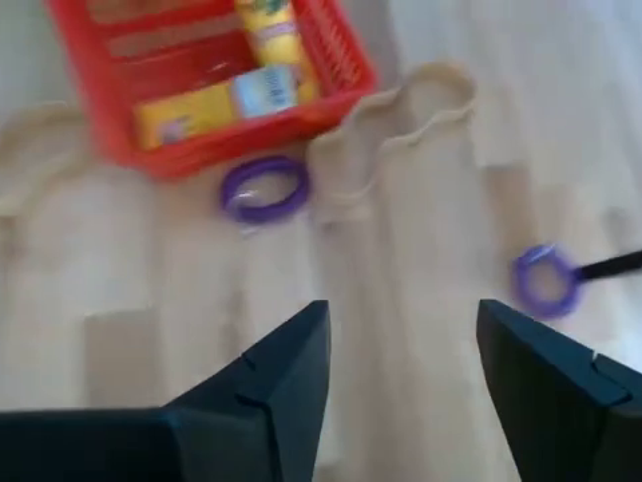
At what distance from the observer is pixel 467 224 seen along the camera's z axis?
0.291m

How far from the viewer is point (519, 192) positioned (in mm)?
302

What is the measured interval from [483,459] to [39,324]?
264mm

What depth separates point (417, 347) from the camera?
266 millimetres

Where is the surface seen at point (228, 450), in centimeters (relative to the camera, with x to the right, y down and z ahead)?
(-0.9, 2.2, 4.6)

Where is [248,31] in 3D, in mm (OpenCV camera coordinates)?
(-45, -131, 277)

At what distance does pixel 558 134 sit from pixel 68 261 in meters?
0.346

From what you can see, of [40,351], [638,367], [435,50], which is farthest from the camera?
[435,50]

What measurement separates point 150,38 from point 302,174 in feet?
0.430

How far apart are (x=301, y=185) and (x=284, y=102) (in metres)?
0.052

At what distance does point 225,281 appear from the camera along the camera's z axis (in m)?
0.267

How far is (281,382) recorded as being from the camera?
65 millimetres

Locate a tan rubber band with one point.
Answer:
[389,114]

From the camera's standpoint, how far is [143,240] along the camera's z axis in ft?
0.886

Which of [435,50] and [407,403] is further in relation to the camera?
[435,50]

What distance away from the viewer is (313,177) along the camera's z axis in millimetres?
290

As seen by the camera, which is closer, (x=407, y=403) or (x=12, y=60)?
(x=407, y=403)

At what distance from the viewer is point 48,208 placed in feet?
0.887
